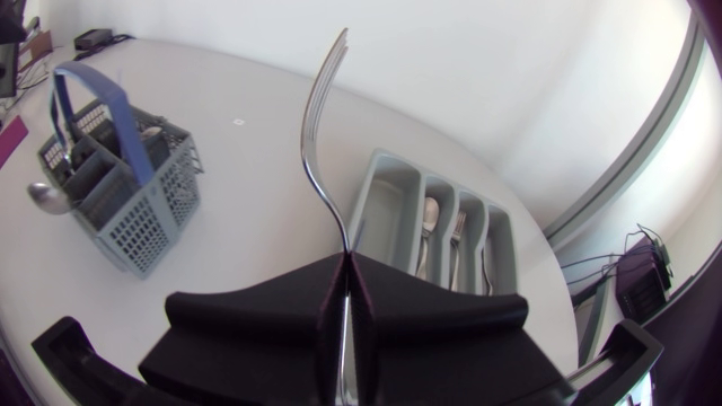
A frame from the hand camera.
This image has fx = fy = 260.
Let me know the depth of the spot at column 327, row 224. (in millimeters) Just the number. 358
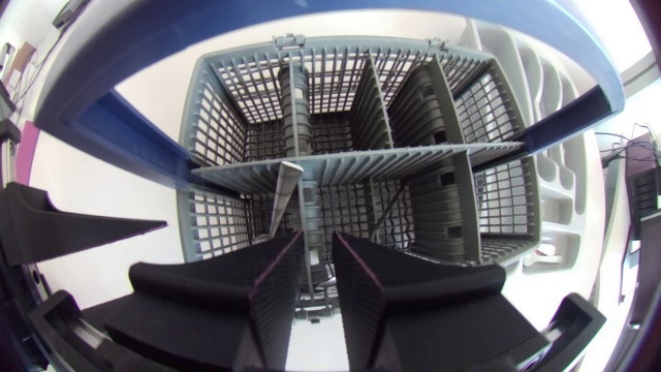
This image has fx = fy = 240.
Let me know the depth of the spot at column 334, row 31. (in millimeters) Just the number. 265
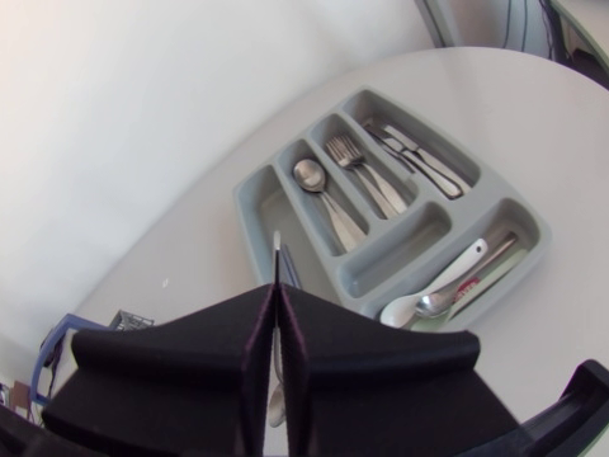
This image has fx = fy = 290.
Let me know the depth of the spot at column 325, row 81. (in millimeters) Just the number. 674
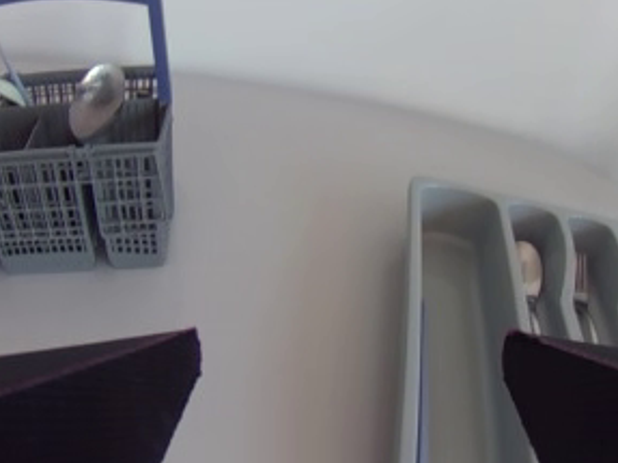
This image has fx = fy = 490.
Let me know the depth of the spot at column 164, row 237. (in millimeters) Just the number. 382
